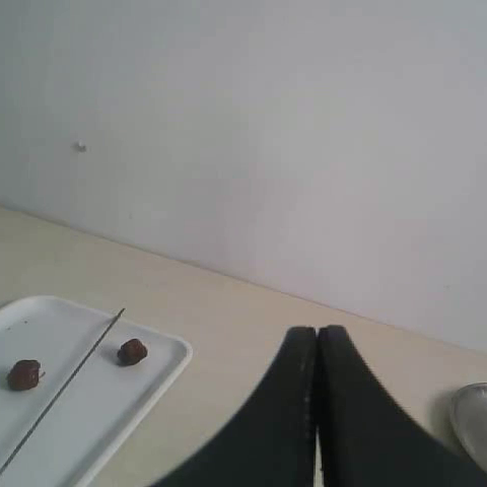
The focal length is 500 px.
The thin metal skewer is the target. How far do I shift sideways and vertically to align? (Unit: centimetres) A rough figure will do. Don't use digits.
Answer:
twenty-one centimetres left; twenty centimetres down
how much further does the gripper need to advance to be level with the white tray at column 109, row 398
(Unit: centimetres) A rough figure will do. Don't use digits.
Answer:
twenty-five centimetres
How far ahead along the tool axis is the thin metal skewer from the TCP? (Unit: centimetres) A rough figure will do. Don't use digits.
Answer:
nineteen centimetres
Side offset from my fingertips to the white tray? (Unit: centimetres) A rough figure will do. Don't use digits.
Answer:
seventeen centimetres left
